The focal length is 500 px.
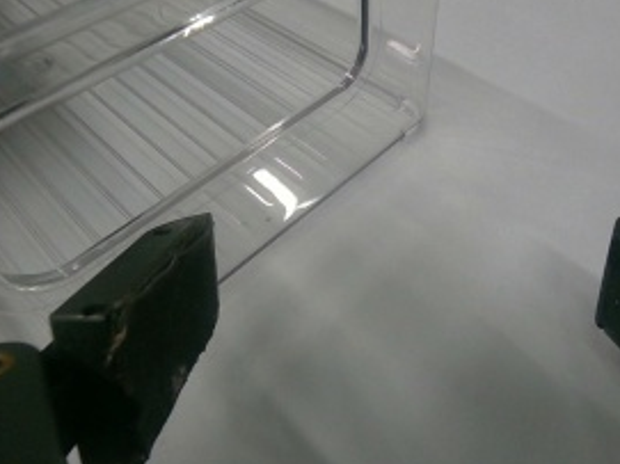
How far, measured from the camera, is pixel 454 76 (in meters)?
0.174

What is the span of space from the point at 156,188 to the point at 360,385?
8.6 centimetres

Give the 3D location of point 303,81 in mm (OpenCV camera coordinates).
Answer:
(-2, -54, 179)

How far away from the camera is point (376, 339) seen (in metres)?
0.120

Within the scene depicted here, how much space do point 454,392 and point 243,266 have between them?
63 millimetres

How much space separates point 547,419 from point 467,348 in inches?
0.89

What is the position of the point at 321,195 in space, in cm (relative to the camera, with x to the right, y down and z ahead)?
(0.4, -1.1, 14.8)

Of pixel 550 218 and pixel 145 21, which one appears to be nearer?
pixel 550 218

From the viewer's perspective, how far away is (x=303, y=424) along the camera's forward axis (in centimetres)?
11.1

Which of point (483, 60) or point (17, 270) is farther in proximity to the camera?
point (483, 60)

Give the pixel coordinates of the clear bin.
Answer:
(378, 85)

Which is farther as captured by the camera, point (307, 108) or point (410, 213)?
point (307, 108)

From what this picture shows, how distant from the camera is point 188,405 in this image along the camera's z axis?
11.6cm

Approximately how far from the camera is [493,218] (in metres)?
0.137

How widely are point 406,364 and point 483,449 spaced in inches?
0.95

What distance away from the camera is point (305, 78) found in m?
0.180

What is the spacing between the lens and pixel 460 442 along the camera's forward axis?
0.104m

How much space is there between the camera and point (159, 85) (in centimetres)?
18.5
